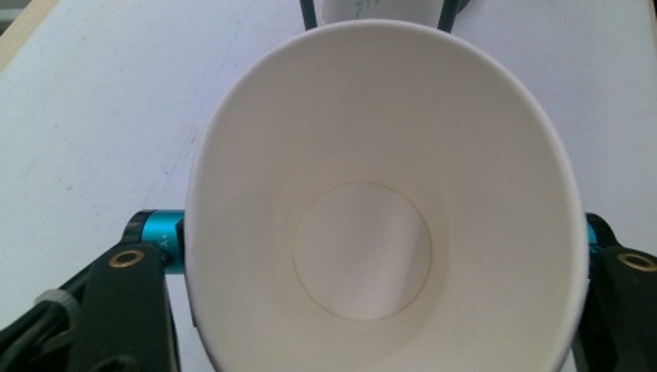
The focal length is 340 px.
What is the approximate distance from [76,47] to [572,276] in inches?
14.95

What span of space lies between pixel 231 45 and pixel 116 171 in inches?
5.14

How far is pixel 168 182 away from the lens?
223 mm

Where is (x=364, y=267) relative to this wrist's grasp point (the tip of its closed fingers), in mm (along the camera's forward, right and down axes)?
(10, 4, 22)

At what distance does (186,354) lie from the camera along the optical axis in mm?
176

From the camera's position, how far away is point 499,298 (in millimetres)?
80

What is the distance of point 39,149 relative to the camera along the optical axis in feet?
0.82

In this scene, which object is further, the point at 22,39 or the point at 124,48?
the point at 22,39

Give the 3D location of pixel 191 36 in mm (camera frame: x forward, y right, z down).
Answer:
(283, -116, -127)

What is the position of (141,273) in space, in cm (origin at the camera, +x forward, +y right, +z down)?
(6.5, -3.6, 1.7)

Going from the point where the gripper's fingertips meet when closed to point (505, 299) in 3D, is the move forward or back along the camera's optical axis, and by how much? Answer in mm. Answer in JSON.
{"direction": "back", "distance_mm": 35}

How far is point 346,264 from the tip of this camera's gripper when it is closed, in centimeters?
2.4

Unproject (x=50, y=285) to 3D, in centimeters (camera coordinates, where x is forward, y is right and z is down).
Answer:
(20.2, -16.8, 6.0)

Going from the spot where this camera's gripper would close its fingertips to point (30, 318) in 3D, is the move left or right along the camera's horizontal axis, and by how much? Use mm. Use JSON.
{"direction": "left", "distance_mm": 66}

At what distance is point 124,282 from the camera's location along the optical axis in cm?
6.2

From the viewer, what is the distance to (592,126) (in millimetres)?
204

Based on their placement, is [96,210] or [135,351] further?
[96,210]

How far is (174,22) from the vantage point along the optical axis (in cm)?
29.3

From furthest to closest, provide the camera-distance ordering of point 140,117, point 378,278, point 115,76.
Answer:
point 115,76 → point 140,117 → point 378,278

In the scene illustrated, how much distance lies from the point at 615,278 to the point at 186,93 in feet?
0.87

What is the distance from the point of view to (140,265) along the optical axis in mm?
67

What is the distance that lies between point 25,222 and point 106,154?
66 millimetres

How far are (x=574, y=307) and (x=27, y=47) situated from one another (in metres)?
0.42

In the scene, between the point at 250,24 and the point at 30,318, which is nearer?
the point at 30,318

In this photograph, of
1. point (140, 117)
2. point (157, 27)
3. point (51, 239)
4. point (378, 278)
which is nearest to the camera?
point (378, 278)

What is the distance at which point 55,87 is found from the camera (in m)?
0.28

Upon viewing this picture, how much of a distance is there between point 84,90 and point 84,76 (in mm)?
16
